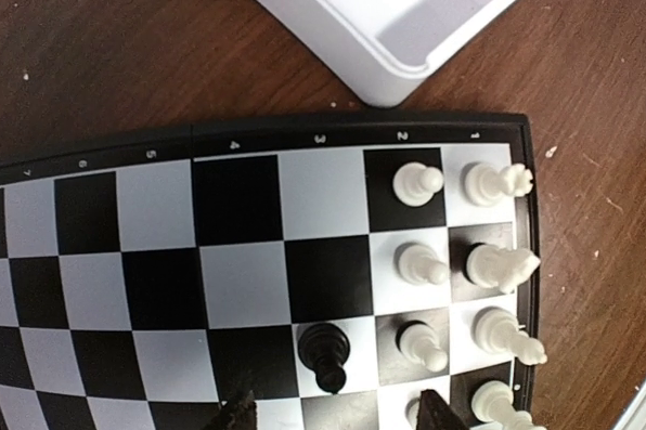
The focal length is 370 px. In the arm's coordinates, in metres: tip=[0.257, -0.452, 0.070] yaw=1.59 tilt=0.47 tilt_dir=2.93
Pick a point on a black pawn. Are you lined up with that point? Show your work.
Black pawn: at (322, 343)
Where the gripper would land: (334, 393)
Error right in the image ≈ -0.002 m
Error up in the image ≈ 0.009 m
Image right, in the arm's axes = (cos(yaw), sin(yaw)) = (cos(1.59), sin(1.59)) = (-0.019, 1.000)
Image up, in the arm's axes = (-sin(yaw), cos(yaw)) = (-1.000, -0.019)
Move = error right * image right + error up * image up = -0.002 * (-0.019, 1.000) + 0.009 * (-1.000, -0.019) = (-0.009, -0.002) m
Goal = tip + move = (0.257, -0.452) + (-0.009, -0.002) = (0.248, -0.454) m
Length of the move = sqrt((-0.009)^2 + (-0.002)^2) = 0.009 m
Lined up (within 0.02 m)? 0.009 < 0.02, so yes
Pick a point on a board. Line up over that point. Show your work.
Board: at (156, 266)
Where the gripper would land: (334, 393)
Error right in the image ≈ -0.064 m
Error up in the image ≈ 0.034 m
Image right, in the arm's axes = (cos(yaw), sin(yaw)) = (cos(1.59), sin(1.59)) = (-0.019, 1.000)
Image up, in the arm's axes = (-sin(yaw), cos(yaw)) = (-1.000, -0.019)
Move = error right * image right + error up * image up = -0.064 * (-0.019, 1.000) + 0.034 * (-1.000, -0.019) = (-0.033, -0.065) m
Goal = tip + move = (0.257, -0.452) + (-0.033, -0.065) = (0.224, -0.517) m
Length of the move = sqrt((-0.033)^2 + (-0.065)^2) = 0.073 m
Lined up to begin with (within 0.02 m)? 0.073 >= 0.02, so no
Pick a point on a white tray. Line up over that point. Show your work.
White tray: at (385, 13)
Where the gripper would land: (334, 393)
Error right in the image ≈ 0.027 m
Error up in the image ≈ 0.149 m
Image right, in the arm's axes = (cos(yaw), sin(yaw)) = (cos(1.59), sin(1.59)) = (-0.019, 1.000)
Image up, in the arm's axes = (-sin(yaw), cos(yaw)) = (-1.000, -0.019)
Move = error right * image right + error up * image up = 0.027 * (-0.019, 1.000) + 0.149 * (-1.000, -0.019) = (-0.150, 0.024) m
Goal = tip + move = (0.257, -0.452) + (-0.150, 0.024) = (0.107, -0.428) m
Length of the move = sqrt((-0.150)^2 + 0.024^2) = 0.152 m
Lined up to begin with (within 0.02 m)? 0.152 >= 0.02, so no
